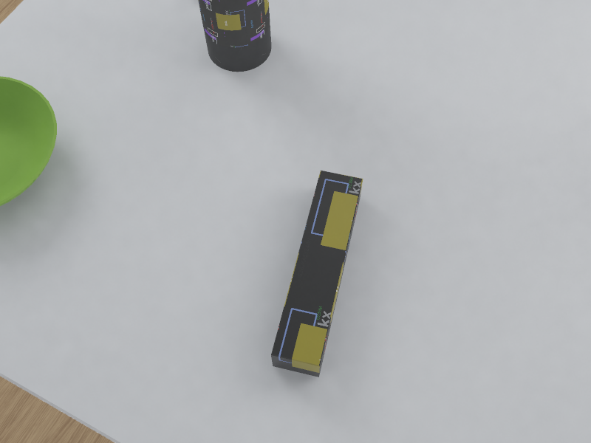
<question>Of pixel (288, 27) and pixel (551, 207), which one is farther from the camera?</question>
<answer>pixel (288, 27)</answer>
<question>Where along the depth axis is pixel (264, 31), counting from the camera, in inches?</question>
<answer>28.6</answer>
<question>Figure out whether pixel (349, 223) or pixel (326, 41) is nearer the camera.</question>
<answer>pixel (349, 223)</answer>
